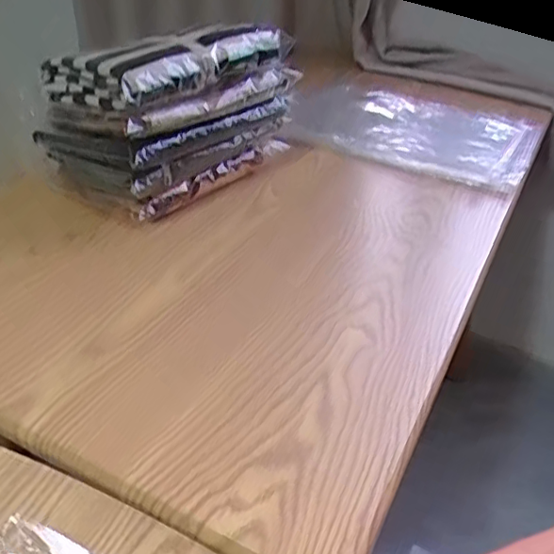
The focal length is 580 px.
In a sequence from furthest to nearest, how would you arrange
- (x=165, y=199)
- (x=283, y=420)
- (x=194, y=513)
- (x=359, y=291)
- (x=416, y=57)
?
(x=416, y=57)
(x=165, y=199)
(x=359, y=291)
(x=283, y=420)
(x=194, y=513)

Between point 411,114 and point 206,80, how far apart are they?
52.7 centimetres

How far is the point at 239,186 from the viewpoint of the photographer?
2.573 feet

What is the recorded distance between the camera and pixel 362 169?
2.911ft

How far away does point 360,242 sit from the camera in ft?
2.323

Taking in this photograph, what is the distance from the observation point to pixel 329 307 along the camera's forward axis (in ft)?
1.861

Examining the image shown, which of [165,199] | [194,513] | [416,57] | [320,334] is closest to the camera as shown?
[194,513]

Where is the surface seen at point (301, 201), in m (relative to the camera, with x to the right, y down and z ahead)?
(0.033, -0.100, 0.764)

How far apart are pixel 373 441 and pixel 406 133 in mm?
688

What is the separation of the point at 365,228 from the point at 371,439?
12.89 inches

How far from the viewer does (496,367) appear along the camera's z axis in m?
1.538

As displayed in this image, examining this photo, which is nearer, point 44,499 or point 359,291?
point 44,499

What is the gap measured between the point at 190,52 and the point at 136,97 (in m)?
0.103

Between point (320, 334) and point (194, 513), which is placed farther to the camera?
point (320, 334)

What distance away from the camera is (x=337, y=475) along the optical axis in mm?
419

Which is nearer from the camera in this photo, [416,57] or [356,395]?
[356,395]

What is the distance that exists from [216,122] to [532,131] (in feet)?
2.106

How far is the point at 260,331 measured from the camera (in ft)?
1.748

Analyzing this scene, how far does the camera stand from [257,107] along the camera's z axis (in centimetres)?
75.1

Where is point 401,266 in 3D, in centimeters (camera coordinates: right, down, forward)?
(14.1, -1.2, 65.6)

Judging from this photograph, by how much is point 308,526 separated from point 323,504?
0.79 inches

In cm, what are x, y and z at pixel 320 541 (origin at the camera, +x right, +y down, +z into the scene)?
(2.8, 17.0, 37.5)

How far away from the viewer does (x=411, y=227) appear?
723 mm
